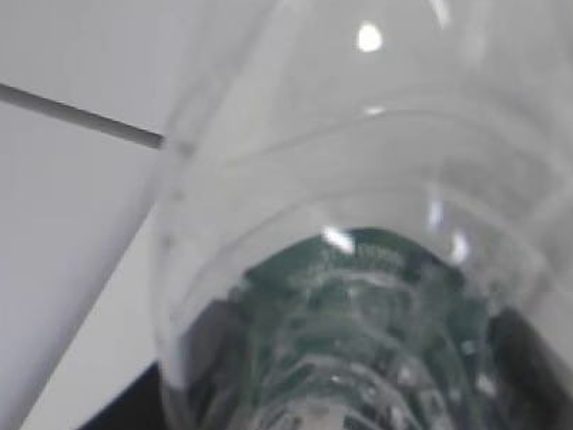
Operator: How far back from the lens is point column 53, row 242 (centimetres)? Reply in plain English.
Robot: Point column 53, row 242 lies at roughly 39.4 cm from the camera.
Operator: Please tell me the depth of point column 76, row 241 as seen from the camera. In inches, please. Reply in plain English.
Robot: Along the camera's viewing axis, point column 76, row 241 is 15.8 in out.
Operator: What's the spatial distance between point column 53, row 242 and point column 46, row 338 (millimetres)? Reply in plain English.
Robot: The Euclidean distance from point column 53, row 242 to point column 46, row 338 measures 66 mm.
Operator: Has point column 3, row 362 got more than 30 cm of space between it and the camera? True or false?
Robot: true
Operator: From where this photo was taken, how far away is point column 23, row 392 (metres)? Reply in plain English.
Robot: From where the picture was taken, point column 23, row 392 is about 0.440 m away.
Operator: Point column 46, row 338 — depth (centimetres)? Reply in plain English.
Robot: In this image, the depth of point column 46, row 338 is roughly 42.7 cm.
